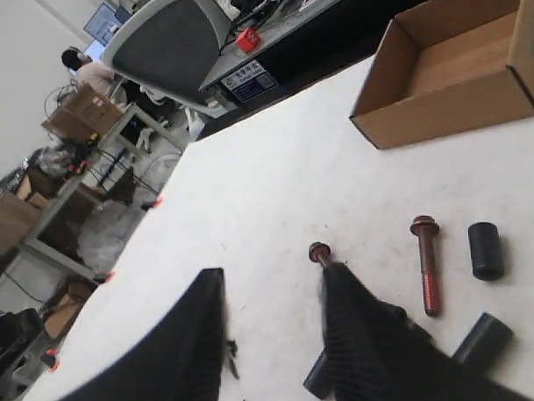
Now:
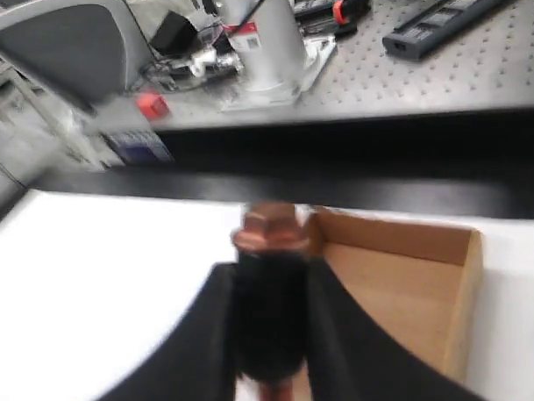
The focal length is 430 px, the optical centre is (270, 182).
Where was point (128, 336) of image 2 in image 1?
[222, 233]
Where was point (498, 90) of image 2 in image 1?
out of view
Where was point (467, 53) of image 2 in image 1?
out of view
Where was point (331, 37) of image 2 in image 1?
out of view
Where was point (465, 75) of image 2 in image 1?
out of view
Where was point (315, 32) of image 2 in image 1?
out of view
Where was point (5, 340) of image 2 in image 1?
[131, 281]
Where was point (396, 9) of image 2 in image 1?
out of view
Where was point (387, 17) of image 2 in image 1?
out of view
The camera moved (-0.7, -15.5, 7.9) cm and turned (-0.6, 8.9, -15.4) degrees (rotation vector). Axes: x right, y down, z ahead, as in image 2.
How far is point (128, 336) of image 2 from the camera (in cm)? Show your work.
Match in image 1: (222, 233)
Lens distortion: small
With the camera's turn undone = (222, 233) rotated by (0.6, -8.9, 15.4) degrees = (142, 206)
Parallax in y = 206 − 336 = -130 px
Pixels from centre = 206 − 182 = 24 px
Depth = (focal length × move down − pixels from centre × move ahead) ÷ parallax = (430 × (-15.5) − 24 × 7.9) ÷ (-130) = (-6665 − 189.6) ÷ (-130) = -6854.6 ÷ (-130) = 52.7 cm
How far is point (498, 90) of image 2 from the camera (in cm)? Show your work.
Match in image 1: out of view, so can't triangulate
Depth by eye ≈ 48.9 cm
